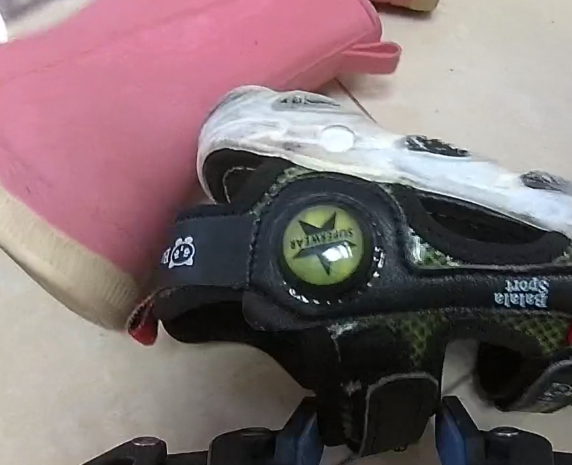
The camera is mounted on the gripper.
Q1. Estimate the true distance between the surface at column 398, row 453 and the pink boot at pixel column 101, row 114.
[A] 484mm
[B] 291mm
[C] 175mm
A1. [C]

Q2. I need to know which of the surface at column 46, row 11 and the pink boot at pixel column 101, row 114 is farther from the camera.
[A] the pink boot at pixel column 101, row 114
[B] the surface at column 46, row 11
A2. [B]

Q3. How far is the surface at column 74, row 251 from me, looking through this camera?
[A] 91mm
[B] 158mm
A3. [B]

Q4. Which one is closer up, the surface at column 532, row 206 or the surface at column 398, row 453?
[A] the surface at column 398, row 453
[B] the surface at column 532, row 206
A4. [B]

